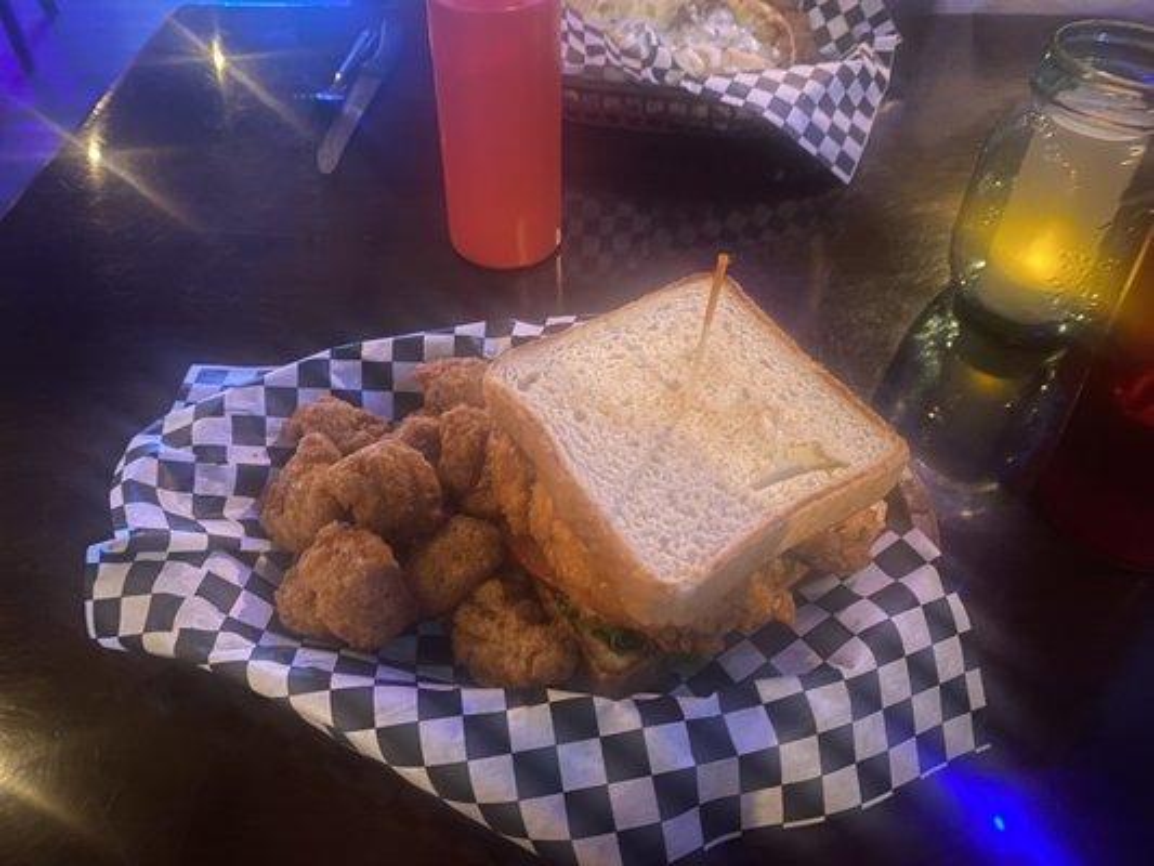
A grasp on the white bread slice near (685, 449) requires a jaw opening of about 12.0cm.
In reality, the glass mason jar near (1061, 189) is 6.8cm wide.
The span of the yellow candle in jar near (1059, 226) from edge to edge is 4.8cm.
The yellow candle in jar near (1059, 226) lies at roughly 50.9cm from the camera.
